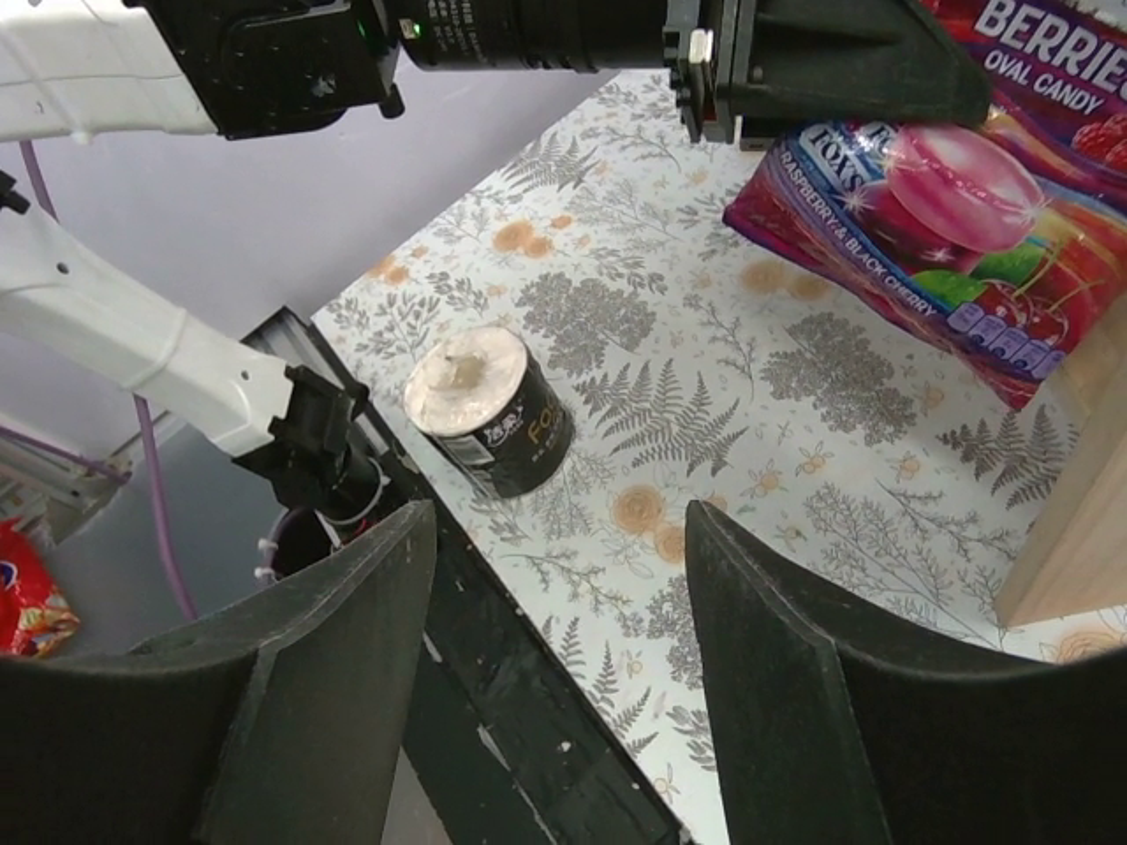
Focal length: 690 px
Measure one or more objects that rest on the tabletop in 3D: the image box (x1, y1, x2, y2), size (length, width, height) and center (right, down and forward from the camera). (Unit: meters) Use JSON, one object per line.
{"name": "black and white can", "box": [403, 327, 574, 498], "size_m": [0.095, 0.091, 0.107], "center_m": [-0.051, -0.001, 0.546]}

